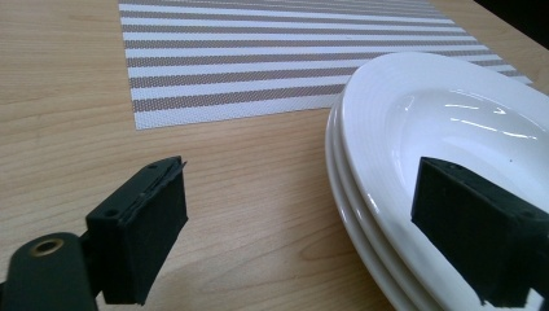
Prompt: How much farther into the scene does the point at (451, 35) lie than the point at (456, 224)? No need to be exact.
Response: around 31 cm

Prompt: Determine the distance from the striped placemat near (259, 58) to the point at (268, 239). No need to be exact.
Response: around 16 cm

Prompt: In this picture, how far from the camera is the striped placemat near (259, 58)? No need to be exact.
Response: around 24 cm

